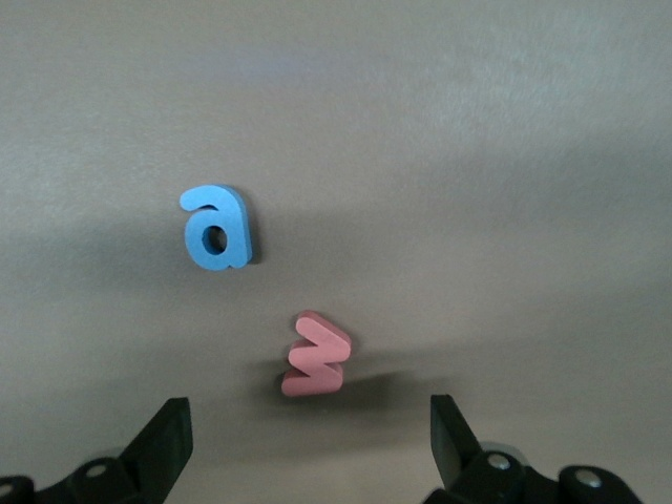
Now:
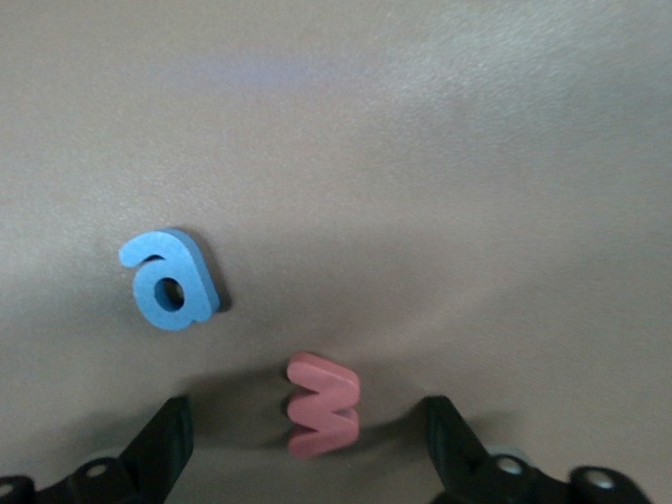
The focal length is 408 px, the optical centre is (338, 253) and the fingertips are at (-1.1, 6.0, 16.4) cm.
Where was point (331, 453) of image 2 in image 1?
[317, 394]
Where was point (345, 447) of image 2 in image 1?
[330, 393]
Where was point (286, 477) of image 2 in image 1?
[273, 410]
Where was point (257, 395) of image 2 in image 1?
[266, 337]
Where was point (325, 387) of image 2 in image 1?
[323, 342]
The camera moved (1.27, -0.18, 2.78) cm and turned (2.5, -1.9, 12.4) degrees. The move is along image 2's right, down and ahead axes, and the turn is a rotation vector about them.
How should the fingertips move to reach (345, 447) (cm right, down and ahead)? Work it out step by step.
Same point in image 1: (330, 393)
Lens distortion: small
Corrected for the turn = (330, 393) rotated by (-2.5, 1.9, -12.4) degrees = (376, 410)
Shift in y = 410 - 447 = -37 px
Pixels from centre = 410 - 253 = 157 px
Depth = (focal length * move down - pixels from centre * move ahead) / shift = (408 * (-0.18) - 157 * 2.78) / (-37) = (-73.44 - 436.46) / (-37) = -509.9 / (-37) = 13.8 cm
Right of the camera = (x - centre x) * depth / focal length = (345 - 338) * 13.8 / 408 = 0.2 cm
Down from the camera = (y - centre y) * depth / focal length = (447 - 253) * 13.8 / 408 = 6.6 cm
From the fingertips = (right, down, depth) - fingertips = (0.2, 6.6, 13.8) - (-1.1, 6.0, 16.4) = (1.3, 0.6, -2.6) cm
Between the fingers? maybe
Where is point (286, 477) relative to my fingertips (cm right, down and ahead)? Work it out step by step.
Same point in image 1: (273, 410)
Lens distortion: small
Corrected for the turn = (273, 410) rotated by (-2.5, 1.9, -12.4) degrees = (323, 439)
Shift in y = 439 - 477 = -38 px
Pixels from centre = 439 - 253 = 186 px
Depth = (focal length * move down - pixels from centre * move ahead) / shift = (408 * (-0.18) - 186 * 2.78) / (-38) = (-73.44 - 517.08) / (-38) = -590.52 / (-38) = 15.5 cm
Right of the camera = (x - centre x) * depth / focal length = (286 - 338) * 15.5 / 408 = -2.0 cm
Down from the camera = (y - centre y) * depth / focal length = (477 - 253) * 15.5 / 408 = 8.5 cm
From the fingertips = (right, down, depth) - fingertips = (-2.0, 8.5, 15.5) - (-1.1, 6.0, 16.4) = (-0.9, 2.5, -0.9) cm
Between the fingers? no
